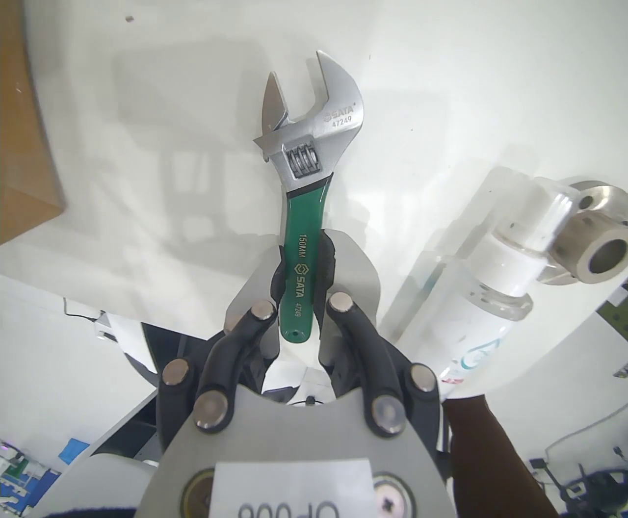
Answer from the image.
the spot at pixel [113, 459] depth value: 35.8 cm
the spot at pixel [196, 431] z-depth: 5.3 cm
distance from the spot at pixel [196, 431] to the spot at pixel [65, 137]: 15.7 cm
